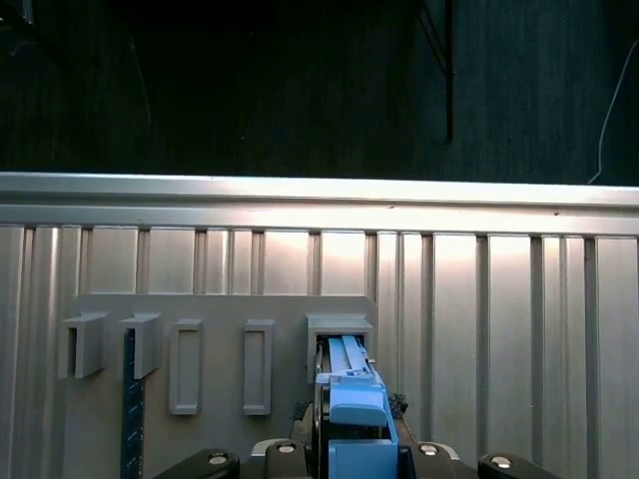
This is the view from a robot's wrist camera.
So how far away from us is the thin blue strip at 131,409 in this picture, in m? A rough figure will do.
0.24 metres
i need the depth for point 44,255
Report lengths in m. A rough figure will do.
0.27 metres
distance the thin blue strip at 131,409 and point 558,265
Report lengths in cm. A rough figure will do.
30 centimetres
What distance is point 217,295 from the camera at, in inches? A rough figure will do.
10 inches
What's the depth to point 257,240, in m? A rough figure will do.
0.28 metres
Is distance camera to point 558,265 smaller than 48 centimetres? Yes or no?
yes
